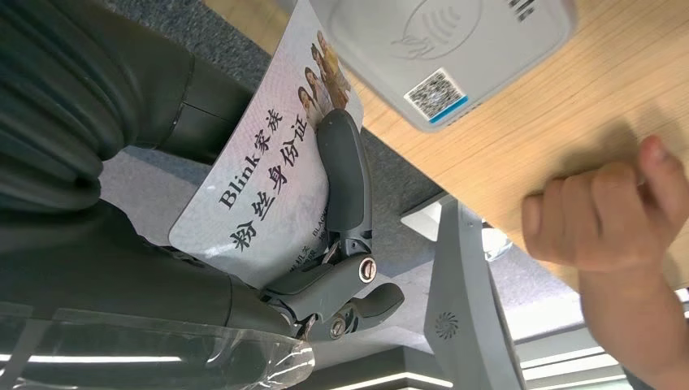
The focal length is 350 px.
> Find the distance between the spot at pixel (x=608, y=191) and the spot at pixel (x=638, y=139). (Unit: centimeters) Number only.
4.9
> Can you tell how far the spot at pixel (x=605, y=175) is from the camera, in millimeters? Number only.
238
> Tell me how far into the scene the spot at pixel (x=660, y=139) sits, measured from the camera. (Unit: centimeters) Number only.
24.7
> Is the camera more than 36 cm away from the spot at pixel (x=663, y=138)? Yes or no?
No.
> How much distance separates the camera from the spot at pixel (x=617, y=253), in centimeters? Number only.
24.3
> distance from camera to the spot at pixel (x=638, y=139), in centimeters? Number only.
24.7
